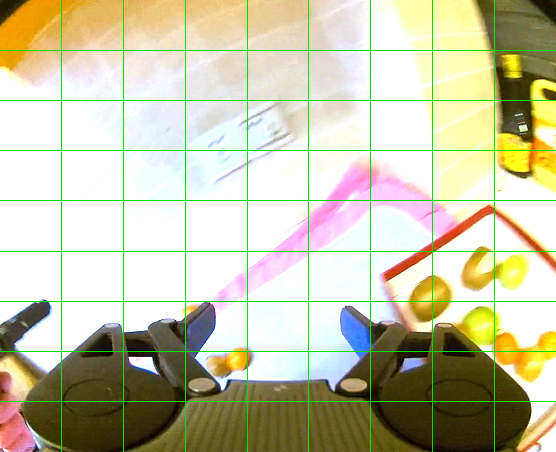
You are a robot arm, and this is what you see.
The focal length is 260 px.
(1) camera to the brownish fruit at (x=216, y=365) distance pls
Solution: 14.8 inches.
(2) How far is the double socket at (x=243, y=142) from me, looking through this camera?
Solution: 16.7 inches.
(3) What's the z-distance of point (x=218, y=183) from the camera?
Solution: 17.8 inches.
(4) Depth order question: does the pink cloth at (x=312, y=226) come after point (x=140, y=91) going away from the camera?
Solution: Yes.
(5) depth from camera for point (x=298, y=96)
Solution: 16.4 inches.
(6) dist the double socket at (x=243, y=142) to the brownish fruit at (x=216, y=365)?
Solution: 14.8 inches.
